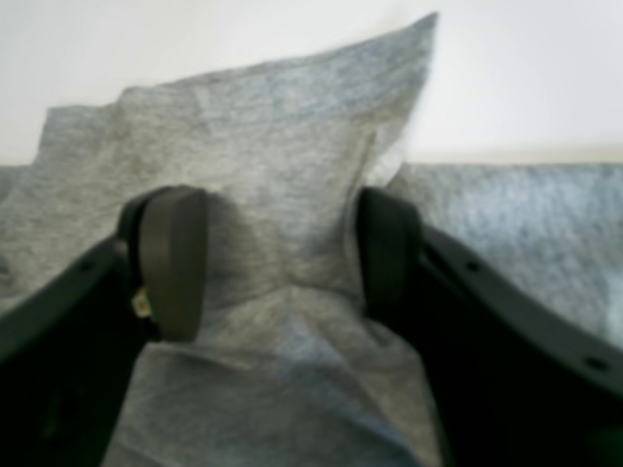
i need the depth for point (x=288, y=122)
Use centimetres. 11.8 cm
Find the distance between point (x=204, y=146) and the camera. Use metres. 0.120 m
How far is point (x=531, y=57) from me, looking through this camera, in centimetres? 12.4 cm
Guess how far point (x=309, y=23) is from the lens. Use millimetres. 137 mm
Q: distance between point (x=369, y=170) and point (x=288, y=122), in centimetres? 3.1 cm
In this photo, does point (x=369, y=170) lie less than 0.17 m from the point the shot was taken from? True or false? true
